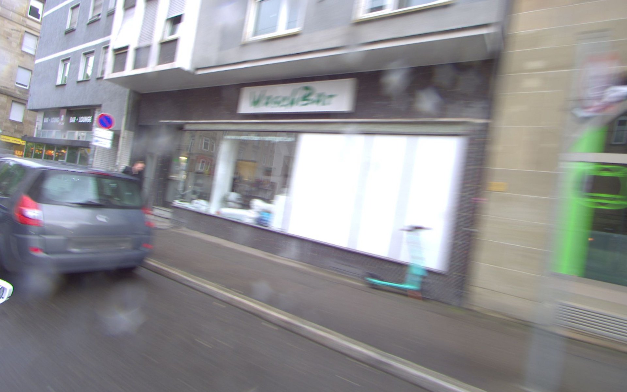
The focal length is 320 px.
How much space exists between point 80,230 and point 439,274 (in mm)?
5438

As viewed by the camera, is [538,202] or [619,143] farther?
[619,143]

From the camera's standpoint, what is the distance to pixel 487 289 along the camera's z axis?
5250 millimetres

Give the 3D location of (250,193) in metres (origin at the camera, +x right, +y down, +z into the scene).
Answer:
(-2.27, -0.39, 11.38)

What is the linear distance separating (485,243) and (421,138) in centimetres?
213

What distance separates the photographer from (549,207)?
16.1 feet

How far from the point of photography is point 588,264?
4658mm

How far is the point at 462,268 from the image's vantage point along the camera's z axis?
549 cm

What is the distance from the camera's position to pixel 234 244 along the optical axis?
8.51 m

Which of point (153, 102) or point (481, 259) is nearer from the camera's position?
point (481, 259)

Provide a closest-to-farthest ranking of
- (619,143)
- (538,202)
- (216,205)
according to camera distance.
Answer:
(538,202)
(619,143)
(216,205)

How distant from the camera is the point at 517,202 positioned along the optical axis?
5153 millimetres

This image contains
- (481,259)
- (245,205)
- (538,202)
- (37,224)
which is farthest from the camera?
(245,205)

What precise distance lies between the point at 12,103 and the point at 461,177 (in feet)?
133

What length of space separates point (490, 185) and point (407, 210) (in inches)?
56.6

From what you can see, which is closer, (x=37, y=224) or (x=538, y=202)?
(x=37, y=224)

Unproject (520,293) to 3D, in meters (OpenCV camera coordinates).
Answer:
(3.19, 1.32, 5.01)

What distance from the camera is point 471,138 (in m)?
5.57

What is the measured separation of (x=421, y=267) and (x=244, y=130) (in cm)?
570

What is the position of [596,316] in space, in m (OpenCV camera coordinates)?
(3.94, 1.50, 4.50)

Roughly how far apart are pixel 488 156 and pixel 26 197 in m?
6.54

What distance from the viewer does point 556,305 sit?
15.6ft

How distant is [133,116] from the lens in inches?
490
